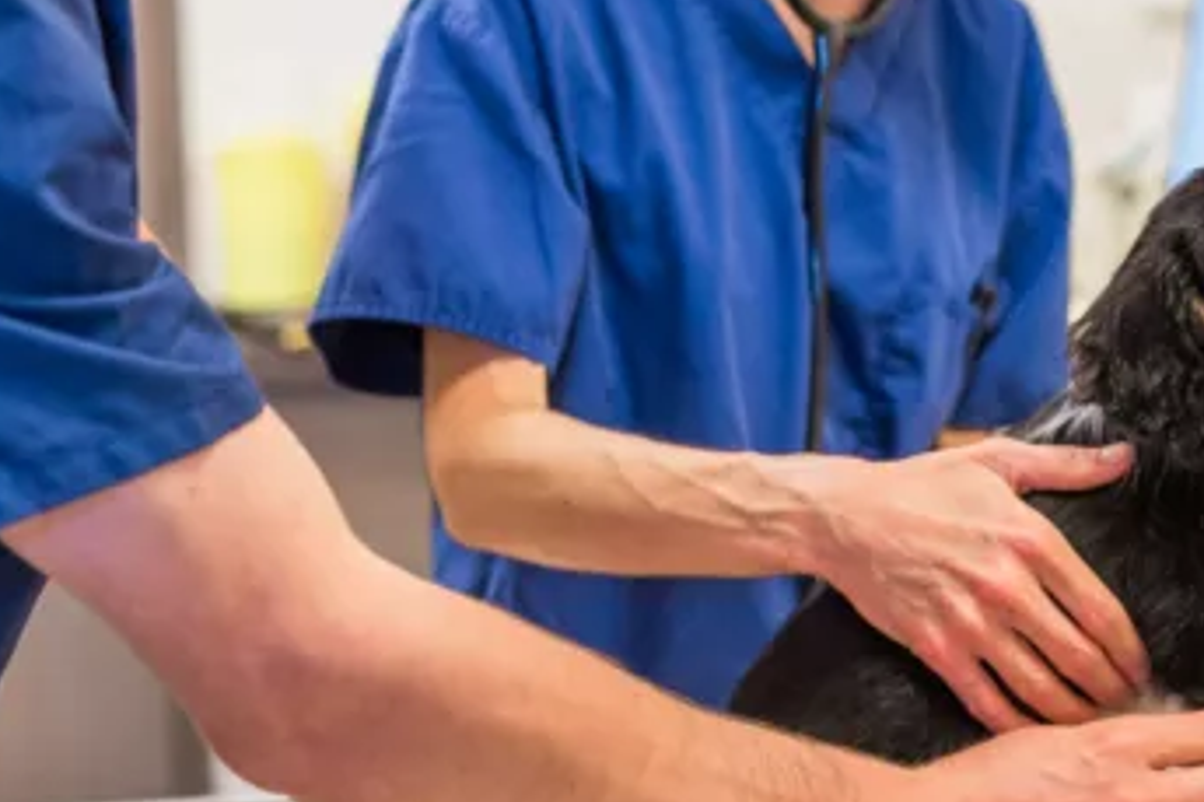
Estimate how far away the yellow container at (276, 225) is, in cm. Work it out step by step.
Edge pixels: (276, 134), (276, 314)
Physical size ~ 23.9 cm
Size in the image = 314 - 134 = 180 px
Focal length ~ 2310 px
Depth = focal length * physical size / size in the image = 2310 * 23.9 / 180 = 306.7 cm
